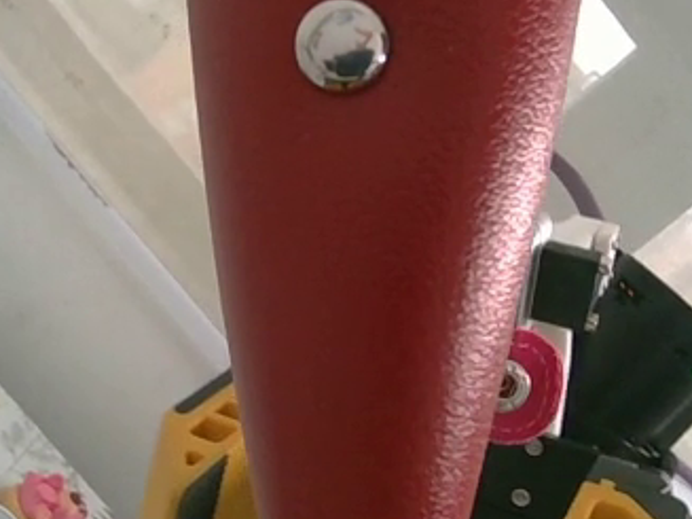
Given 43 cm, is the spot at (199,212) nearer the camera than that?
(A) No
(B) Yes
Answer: A
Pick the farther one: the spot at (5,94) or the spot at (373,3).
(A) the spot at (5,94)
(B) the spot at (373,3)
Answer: A
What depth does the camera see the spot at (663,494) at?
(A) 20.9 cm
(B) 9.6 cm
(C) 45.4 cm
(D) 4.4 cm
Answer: A
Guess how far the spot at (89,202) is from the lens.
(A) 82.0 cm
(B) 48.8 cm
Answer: A
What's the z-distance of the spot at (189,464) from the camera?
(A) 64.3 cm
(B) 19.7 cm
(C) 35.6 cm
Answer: B
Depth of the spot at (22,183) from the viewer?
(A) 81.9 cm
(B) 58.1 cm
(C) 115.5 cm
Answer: A
